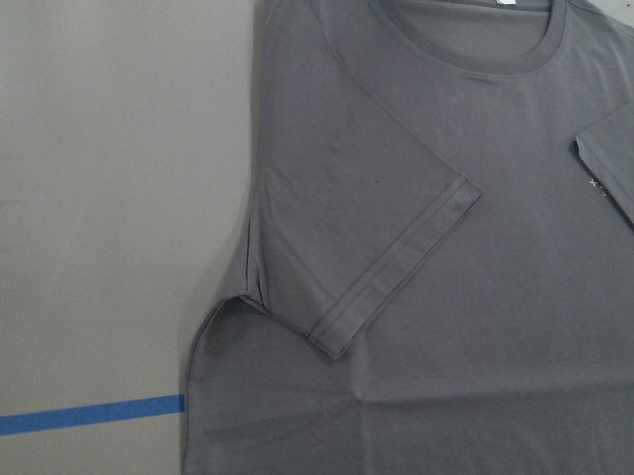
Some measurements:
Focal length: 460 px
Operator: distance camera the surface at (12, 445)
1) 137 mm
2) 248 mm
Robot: 2
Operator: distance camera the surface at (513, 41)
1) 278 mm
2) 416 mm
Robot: 2
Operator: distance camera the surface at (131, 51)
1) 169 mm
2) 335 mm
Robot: 2
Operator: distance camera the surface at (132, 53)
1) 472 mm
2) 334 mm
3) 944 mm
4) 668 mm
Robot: 2
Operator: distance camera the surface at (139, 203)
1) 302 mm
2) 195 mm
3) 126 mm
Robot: 1
